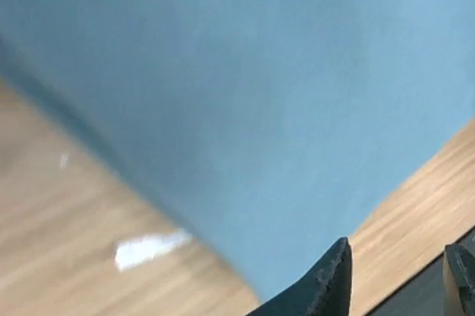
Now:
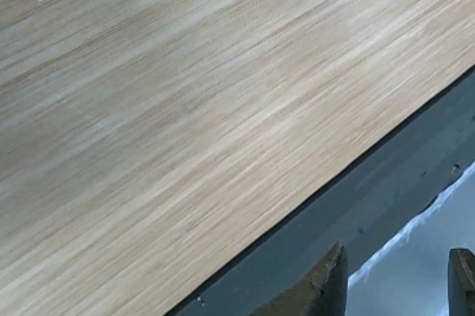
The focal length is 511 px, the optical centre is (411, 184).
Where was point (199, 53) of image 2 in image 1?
[210, 281]
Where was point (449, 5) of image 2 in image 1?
[401, 221]
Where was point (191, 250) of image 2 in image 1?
out of view
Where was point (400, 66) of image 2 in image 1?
[366, 266]
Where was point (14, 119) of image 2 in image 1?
out of view
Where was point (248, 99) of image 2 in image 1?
[245, 303]
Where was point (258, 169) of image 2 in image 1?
out of view
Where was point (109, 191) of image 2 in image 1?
out of view
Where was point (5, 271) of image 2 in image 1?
out of view
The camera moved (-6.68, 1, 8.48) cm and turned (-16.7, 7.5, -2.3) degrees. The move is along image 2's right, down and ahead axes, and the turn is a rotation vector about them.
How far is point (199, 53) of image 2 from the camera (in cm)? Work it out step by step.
Same point in image 1: (210, 281)
Lens distortion: small
Without the rotation = (210, 281) rotated by (16.7, -7.5, 2.3) degrees = (129, 122)
Shift in x = 129 − 199 = -70 px
Pixels from centre = 129 − 411 = -282 px
Depth = (focal length × move right − pixels from centre × move ahead) ÷ shift = (511 × (-6.68) − (-282) × 8.48) ÷ (-70) = (-3413.48 − (-2391.36)) ÷ (-70) = -1022.12 ÷ (-70) = 14.6 cm
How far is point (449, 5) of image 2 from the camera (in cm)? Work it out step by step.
Same point in image 1: (401, 221)
Lens distortion: small
Without the rotation = (401, 221) rotated by (16.7, -7.5, 2.3) degrees = (334, 68)
Shift in x = 334 − 449 = -115 px
Pixels from centre = 334 − 411 = -77 px
Depth = (focal length × move right − pixels from centre × move ahead) ÷ shift = (511 × (-6.68) − (-77) × 8.48) ÷ (-115) = (-3413.48 − (-652.96)) ÷ (-115) = -2760.52 ÷ (-115) = 24.0 cm
